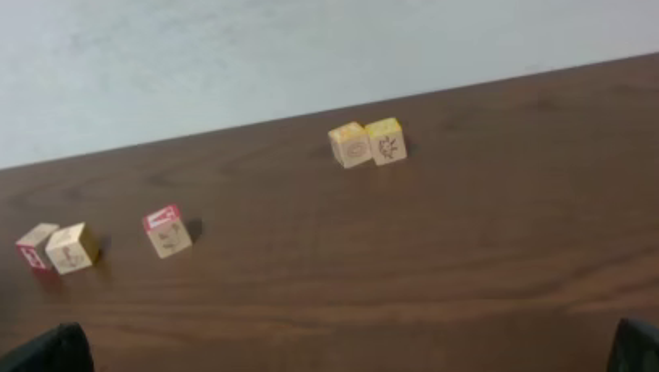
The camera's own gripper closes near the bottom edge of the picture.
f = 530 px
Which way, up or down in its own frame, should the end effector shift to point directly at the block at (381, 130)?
down

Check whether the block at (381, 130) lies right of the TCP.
yep

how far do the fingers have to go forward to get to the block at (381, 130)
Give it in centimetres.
roughly 38.1 centimetres

